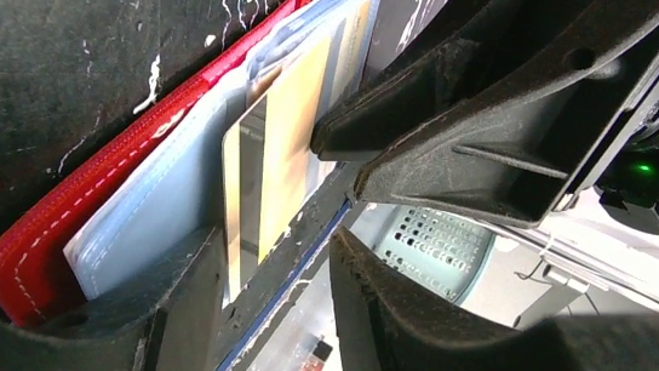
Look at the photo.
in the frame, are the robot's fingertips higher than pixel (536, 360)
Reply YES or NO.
YES.
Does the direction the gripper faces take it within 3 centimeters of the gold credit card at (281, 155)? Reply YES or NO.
YES.
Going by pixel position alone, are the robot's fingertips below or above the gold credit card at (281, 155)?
Below.
